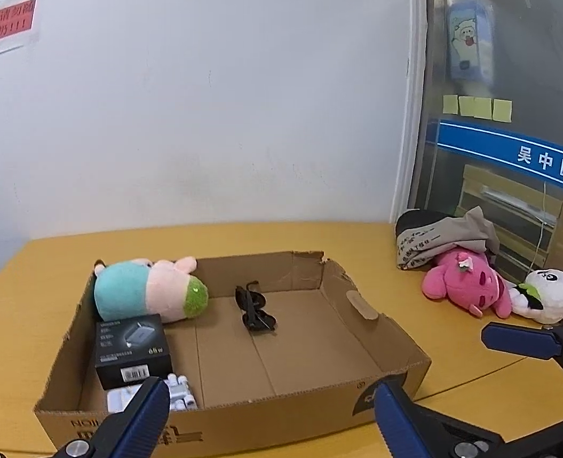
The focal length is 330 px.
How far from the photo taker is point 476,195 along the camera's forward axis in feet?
3.229

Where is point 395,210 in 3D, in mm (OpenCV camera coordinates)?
(437, -84, 1218)

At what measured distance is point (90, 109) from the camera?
0.792 meters

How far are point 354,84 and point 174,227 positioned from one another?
0.751m

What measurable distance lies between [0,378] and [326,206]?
3.401 feet

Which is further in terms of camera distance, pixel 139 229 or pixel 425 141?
pixel 425 141

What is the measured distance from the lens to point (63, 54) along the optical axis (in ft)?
2.304

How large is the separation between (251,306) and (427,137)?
3.218 feet

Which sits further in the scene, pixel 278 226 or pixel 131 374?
pixel 278 226

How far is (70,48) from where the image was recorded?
70.5 cm

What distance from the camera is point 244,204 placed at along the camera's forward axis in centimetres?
104.0

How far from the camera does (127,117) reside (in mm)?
838

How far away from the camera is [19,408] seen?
0.911 ft

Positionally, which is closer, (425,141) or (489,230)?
(489,230)

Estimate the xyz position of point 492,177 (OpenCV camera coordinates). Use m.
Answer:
(0.684, -0.201, 0.906)

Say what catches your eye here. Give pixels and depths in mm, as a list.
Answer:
- black charger box (131, 349): 359 mm
- panda plush (543, 293): 577 mm
- pink plush (469, 286): 598 mm
- shallow cardboard box (269, 419): 280 mm
- grey cloth (445, 243): 743 mm

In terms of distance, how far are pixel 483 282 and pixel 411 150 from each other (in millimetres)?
687

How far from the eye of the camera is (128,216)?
92.9cm
